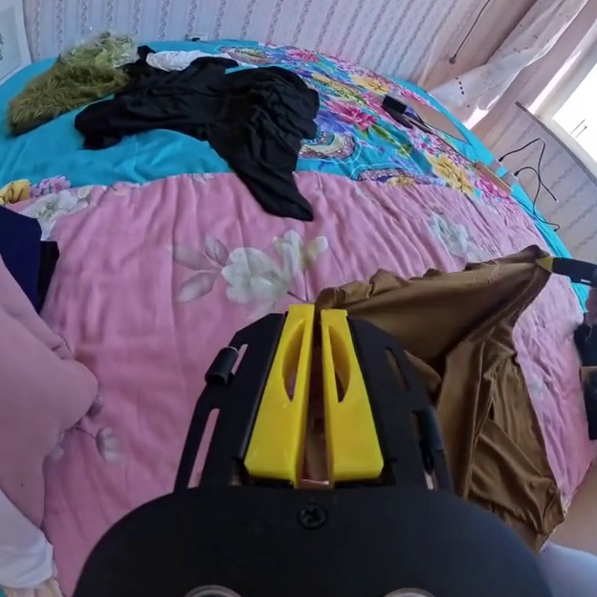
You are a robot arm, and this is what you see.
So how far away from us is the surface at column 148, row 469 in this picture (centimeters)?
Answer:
The surface at column 148, row 469 sits about 21.9cm away.
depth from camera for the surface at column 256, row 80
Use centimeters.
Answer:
57.8cm, roughly.
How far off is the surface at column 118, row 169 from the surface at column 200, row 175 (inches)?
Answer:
That's roughly 6.3in.
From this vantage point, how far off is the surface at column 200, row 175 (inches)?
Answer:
The depth is 17.2in.
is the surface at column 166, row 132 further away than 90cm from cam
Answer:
no
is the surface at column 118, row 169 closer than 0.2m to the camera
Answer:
no
